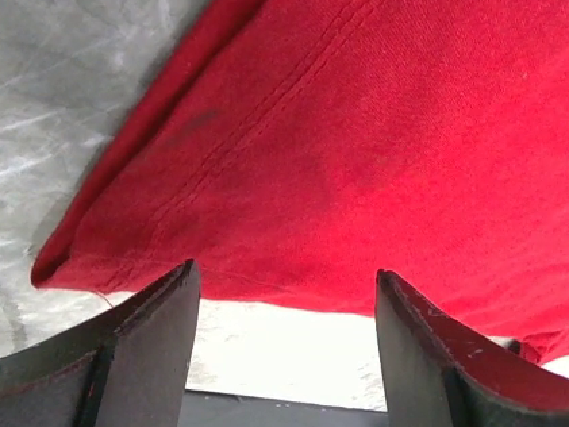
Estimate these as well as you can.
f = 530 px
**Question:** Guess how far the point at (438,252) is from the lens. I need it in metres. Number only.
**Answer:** 0.235

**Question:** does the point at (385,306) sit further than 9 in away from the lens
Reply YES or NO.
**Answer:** NO

